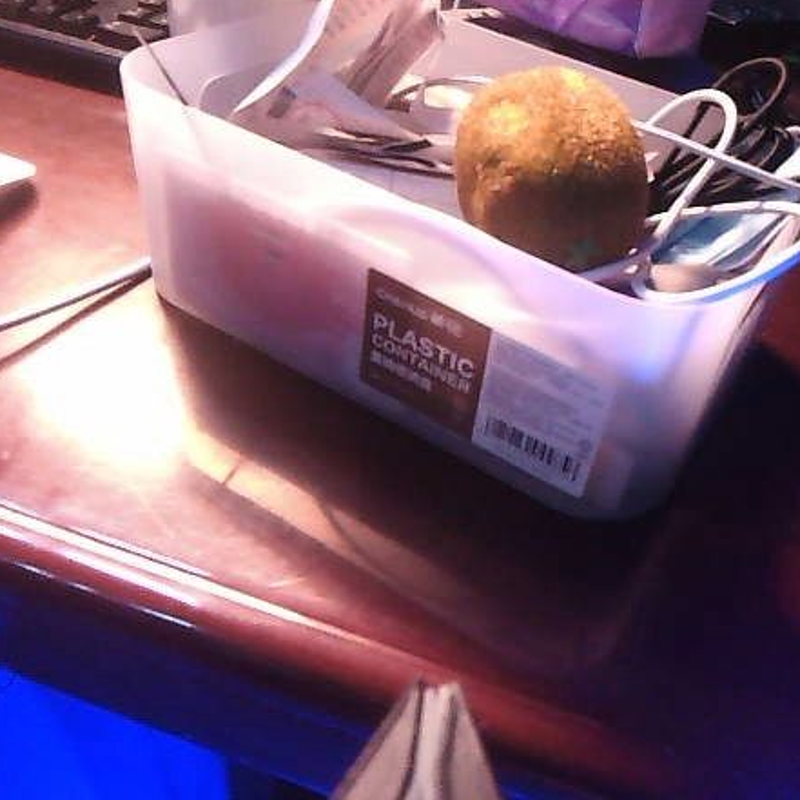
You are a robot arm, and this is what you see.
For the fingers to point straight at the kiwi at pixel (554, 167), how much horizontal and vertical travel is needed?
right by 18 mm and up by 15 mm
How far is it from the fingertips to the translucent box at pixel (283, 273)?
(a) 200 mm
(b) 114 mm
(a)
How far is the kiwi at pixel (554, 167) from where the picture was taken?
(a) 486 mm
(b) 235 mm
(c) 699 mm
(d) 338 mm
(b)
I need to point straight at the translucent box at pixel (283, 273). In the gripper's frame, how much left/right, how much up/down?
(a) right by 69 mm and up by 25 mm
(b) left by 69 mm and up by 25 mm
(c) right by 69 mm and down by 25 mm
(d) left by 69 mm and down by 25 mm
(d)
